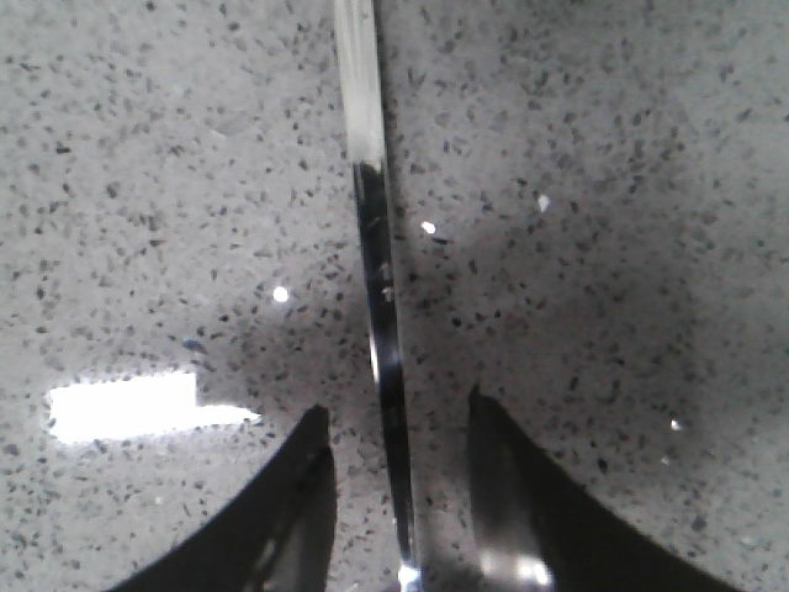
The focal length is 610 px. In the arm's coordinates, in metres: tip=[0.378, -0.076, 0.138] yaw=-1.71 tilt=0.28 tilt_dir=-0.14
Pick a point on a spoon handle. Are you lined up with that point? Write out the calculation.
Spoon handle: at (377, 290)
Where the gripper would land: (405, 409)
Offset right in the image: about -0.006 m
Offset up in the image: about 0.028 m
Image right, in the arm's axes = (cos(yaw), sin(yaw)) = (cos(-1.71), sin(-1.71)) = (-0.139, -0.990)
Image up, in the arm's axes = (-sin(yaw), cos(yaw)) = (0.990, -0.139)
Move = offset right * image right + offset up * image up = -0.006 * (-0.139, -0.990) + 0.028 * (0.990, -0.139) = (0.029, 0.002) m
Goal = tip + move = (0.378, -0.076) + (0.029, 0.002) = (0.407, -0.074) m
Length of the move = sqrt(0.029^2 + 0.002^2) = 0.029 m
Lined up (within 0.02 m)? 0.029 >= 0.02, so no
